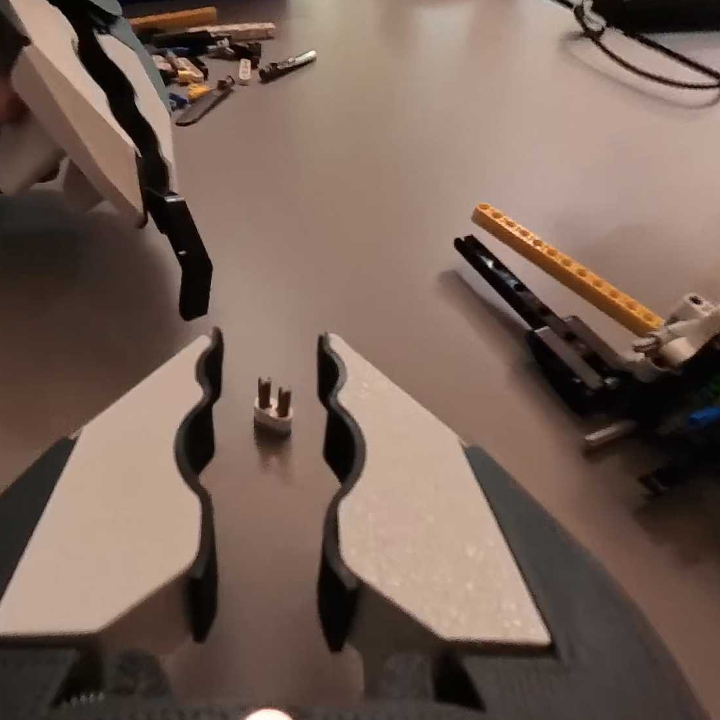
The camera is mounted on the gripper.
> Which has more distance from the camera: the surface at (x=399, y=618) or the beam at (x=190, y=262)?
the beam at (x=190, y=262)
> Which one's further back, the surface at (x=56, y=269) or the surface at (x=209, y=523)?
the surface at (x=56, y=269)
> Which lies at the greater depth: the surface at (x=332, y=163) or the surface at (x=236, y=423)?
the surface at (x=332, y=163)
